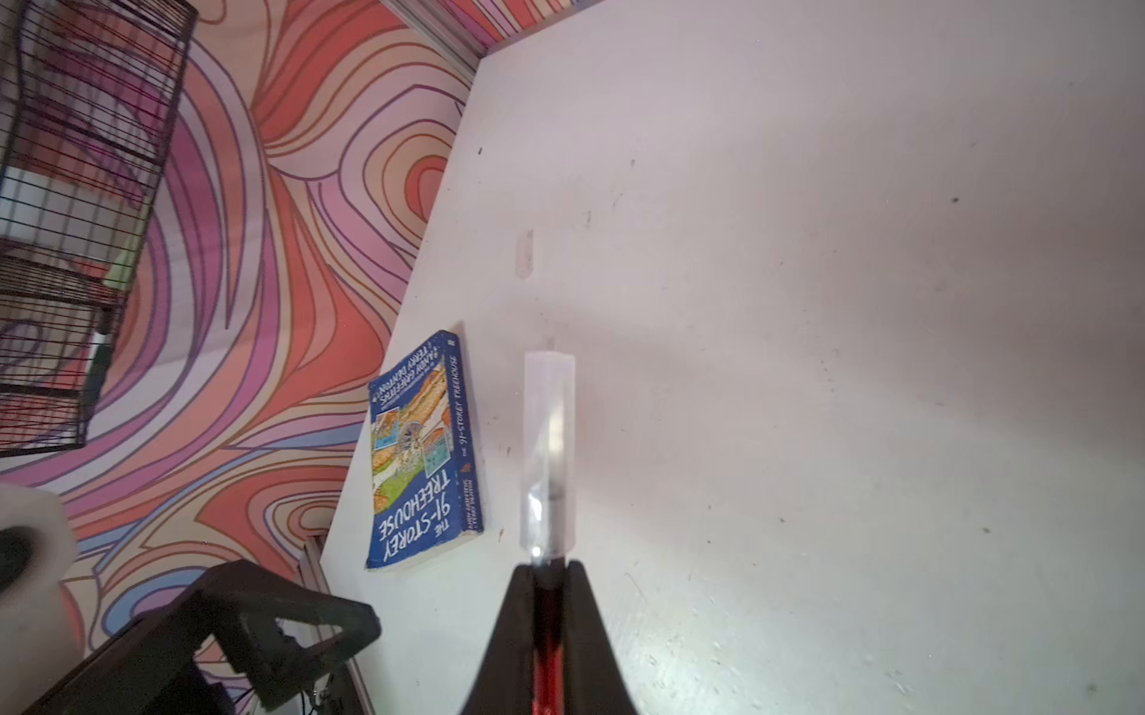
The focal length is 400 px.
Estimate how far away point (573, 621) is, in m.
0.07
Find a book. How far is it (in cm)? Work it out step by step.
Pixel: (423, 465)
Edges: (402, 360), (425, 551)
Size in the image = √((425 - 402)² + (551 - 360)²) = 192 px
True size ≈ 19.5 cm
Depth = focal length × true size / size in the image = 400 × 19.5 / 192 = 40.6 cm
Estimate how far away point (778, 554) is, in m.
0.20
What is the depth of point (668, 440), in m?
0.25
